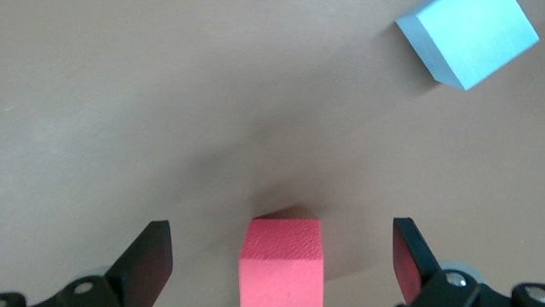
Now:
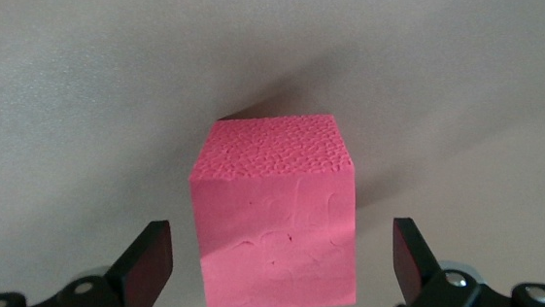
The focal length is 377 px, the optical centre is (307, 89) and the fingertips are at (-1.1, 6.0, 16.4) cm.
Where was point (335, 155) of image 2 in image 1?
[315, 250]
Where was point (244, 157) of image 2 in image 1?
[267, 247]
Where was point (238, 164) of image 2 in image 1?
[264, 252]
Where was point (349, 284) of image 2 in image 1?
out of view
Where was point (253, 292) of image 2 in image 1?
out of view
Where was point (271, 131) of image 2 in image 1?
[283, 230]
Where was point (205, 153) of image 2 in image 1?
[246, 242]
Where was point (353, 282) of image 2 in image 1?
out of view
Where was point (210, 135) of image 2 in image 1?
[248, 230]
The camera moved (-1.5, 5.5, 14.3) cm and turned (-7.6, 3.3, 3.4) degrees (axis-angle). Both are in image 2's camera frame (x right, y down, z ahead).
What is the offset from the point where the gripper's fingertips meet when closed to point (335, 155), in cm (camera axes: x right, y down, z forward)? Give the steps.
Match in image 1: (315, 250)
Lens distortion: small
With the camera's turn undone = (315, 250) rotated by (7.6, -3.3, -3.4) degrees = (301, 194)
Shift in y = 194 - 155 = 39 px
Pixels from centre = 194 - 89 = 105 px
Depth = (focal length · move down - pixels from centre · move ahead) / shift = (377 · 5.5 - 105 · 14.3) / 39 = (2073.5 - 1501.5) / 39 = 572 / 39 = 14.7 cm
Right of the camera = (x - centre x) · depth / focal length = (335 - 307) · 14.7 / 377 = 1.1 cm
Down from the camera = (y - centre y) · depth / focal length = (155 - 89) · 14.7 / 377 = 2.6 cm
Offset = (right, down, depth) - fingertips = (1.1, 2.6, 14.7) - (-1.1, 6.0, 16.4) = (2.2, -3.4, -1.7) cm
Between the fingers? no
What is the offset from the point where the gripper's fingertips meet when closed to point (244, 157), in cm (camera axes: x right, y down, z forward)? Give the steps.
Match in image 1: (267, 247)
Lens distortion: small
With the camera's turn undone = (267, 247) rotated by (7.6, -3.3, -3.4) degrees = (255, 194)
Shift in y = 194 - 157 = 37 px
Pixels from centre = 194 - 89 = 105 px
Depth = (focal length · move down - pixels from centre · move ahead) / shift = (377 · 5.5 - 105 · 14.3) / 37 = (2073.5 - 1501.5) / 37 = 572 / 37 = 15.5 cm
Right of the camera = (x - centre x) · depth / focal length = (244 - 307) · 15.5 / 377 = -2.6 cm
Down from the camera = (y - centre y) · depth / focal length = (157 - 89) · 15.5 / 377 = 2.8 cm
Offset = (right, down, depth) - fingertips = (-2.6, 2.8, 15.5) - (-1.1, 6.0, 16.4) = (-1.5, -3.2, -0.9) cm
Between the fingers? no
